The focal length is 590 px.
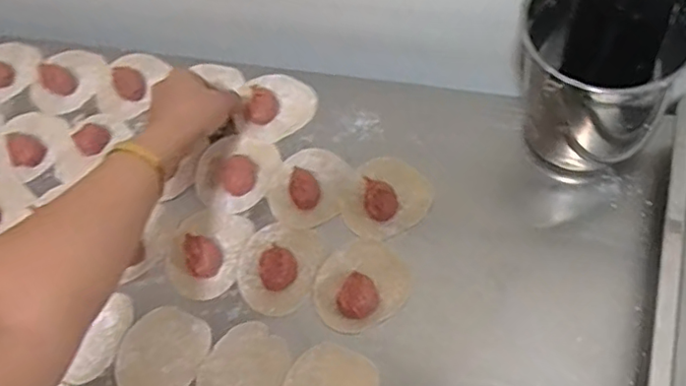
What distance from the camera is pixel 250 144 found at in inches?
23.50

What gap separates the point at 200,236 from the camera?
0.546 metres

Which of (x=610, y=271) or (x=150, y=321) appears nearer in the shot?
(x=610, y=271)

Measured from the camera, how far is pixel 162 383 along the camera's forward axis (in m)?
0.501

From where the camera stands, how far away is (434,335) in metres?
0.476

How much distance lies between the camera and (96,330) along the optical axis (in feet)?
1.759

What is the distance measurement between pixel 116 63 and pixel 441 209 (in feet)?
1.251

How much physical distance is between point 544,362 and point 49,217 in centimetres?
36.7

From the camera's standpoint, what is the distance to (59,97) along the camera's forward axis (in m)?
0.671

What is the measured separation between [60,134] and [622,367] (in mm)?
590

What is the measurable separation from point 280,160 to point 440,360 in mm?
250

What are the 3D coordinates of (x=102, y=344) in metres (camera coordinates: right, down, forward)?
(-0.207, 0.133, 0.528)

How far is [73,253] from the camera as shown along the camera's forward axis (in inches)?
14.52

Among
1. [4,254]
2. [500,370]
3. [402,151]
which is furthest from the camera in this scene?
[402,151]

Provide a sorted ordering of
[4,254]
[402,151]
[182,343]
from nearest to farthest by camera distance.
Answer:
[4,254], [182,343], [402,151]

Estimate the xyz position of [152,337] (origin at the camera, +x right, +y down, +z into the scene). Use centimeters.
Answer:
(-16.4, 12.6, 52.0)

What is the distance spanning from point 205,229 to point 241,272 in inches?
2.30

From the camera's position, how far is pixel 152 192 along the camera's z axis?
0.439m

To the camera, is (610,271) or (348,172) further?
(348,172)

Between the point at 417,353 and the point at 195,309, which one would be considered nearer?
the point at 417,353

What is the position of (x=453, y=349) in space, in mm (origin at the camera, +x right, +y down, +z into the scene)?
(91, 129, 467)

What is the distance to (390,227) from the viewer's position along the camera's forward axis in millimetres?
529

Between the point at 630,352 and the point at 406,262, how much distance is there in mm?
199
